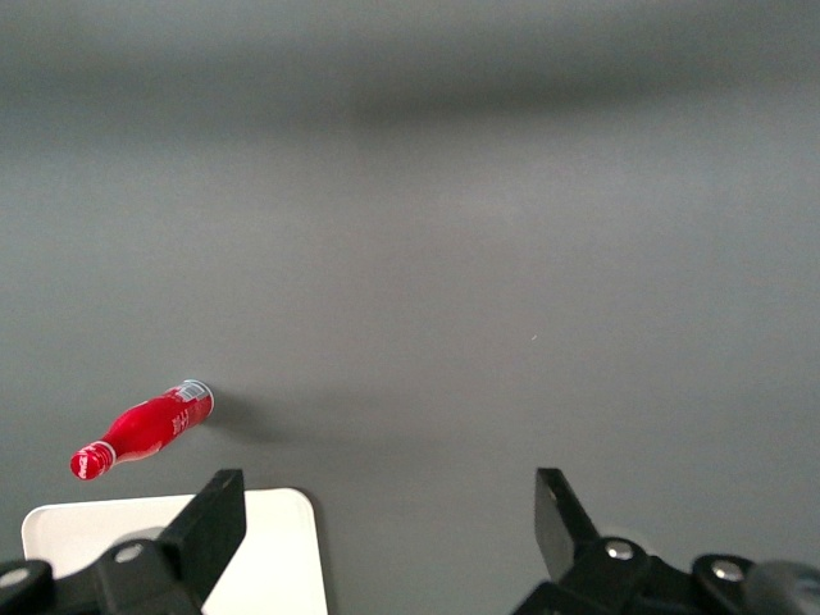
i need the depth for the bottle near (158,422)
Seen from the camera, the bottle near (158,422) lies at a depth of 19.8 in.
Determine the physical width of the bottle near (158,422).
The bottle near (158,422) has a width of 2.1 in.
